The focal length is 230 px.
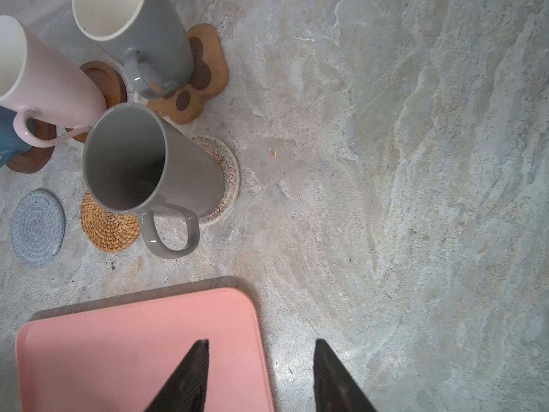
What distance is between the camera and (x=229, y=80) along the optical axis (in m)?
0.296

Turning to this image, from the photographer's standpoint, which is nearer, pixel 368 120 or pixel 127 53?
pixel 127 53

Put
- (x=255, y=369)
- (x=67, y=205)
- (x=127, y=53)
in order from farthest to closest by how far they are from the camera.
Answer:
(x=67, y=205) → (x=255, y=369) → (x=127, y=53)

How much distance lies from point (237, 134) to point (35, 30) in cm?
40.0

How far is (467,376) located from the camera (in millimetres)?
225

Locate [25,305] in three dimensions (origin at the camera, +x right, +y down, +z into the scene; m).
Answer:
(-0.395, 0.146, 0.324)

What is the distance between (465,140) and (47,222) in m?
0.538

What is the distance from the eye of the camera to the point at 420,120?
255 millimetres

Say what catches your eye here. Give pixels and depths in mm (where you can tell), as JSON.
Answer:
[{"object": "tall grey cup", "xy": [151, 171]}, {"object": "woven coaster", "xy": [228, 167], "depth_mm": 278}]

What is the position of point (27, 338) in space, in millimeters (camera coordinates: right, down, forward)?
(-379, 188, 310)

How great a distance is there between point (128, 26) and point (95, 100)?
149mm

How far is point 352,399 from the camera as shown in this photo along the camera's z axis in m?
0.063

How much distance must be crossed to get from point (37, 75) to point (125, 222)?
0.548 ft

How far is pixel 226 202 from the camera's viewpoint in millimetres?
275

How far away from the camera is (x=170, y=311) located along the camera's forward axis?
278 mm

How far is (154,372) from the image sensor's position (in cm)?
27.5

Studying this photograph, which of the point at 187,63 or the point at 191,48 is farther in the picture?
the point at 191,48

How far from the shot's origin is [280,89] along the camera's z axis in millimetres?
283
